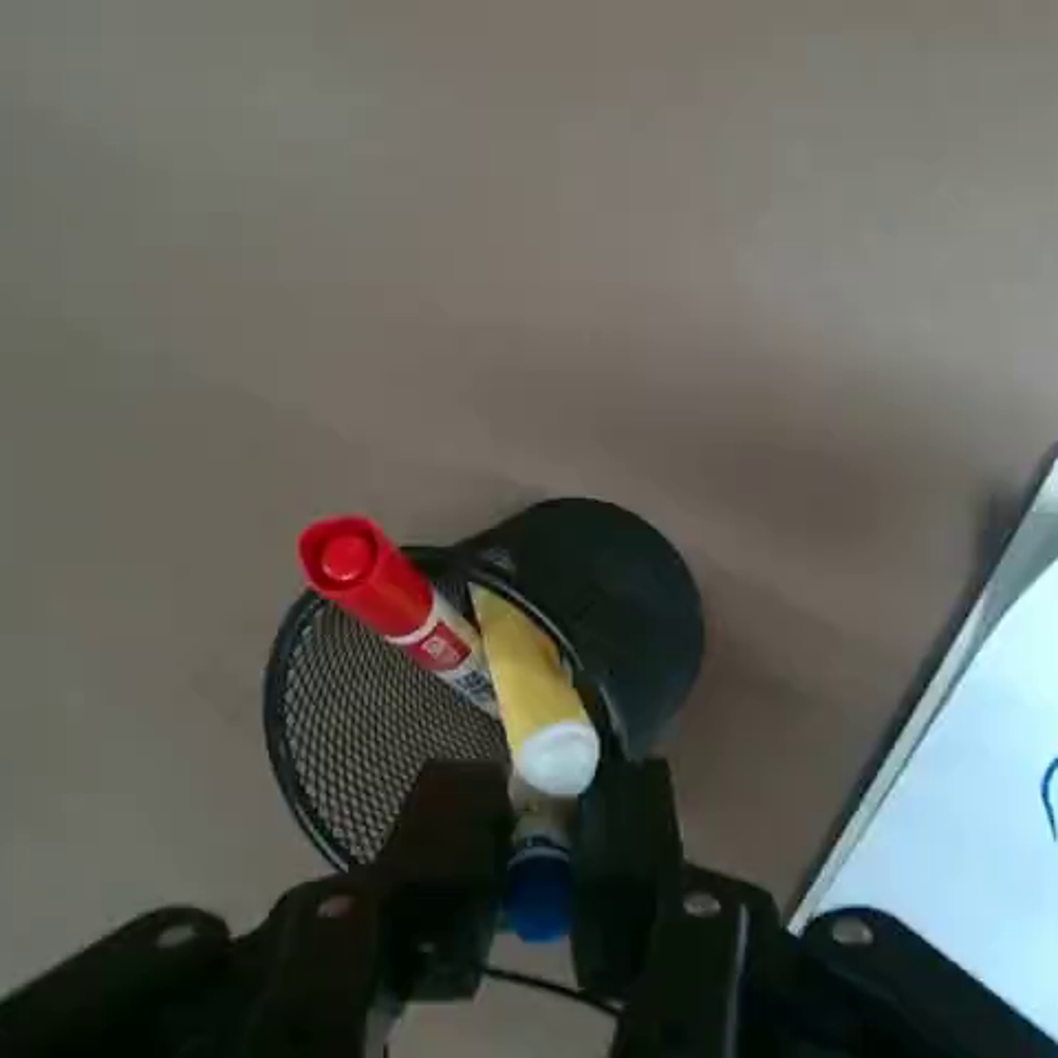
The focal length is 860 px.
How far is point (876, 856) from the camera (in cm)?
25.8
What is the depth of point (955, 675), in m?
0.241
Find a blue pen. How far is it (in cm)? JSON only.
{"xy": [532, 900], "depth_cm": 12.7}
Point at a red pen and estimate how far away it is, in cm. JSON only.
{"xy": [386, 594], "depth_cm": 15.6}
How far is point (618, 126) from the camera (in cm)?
24.4
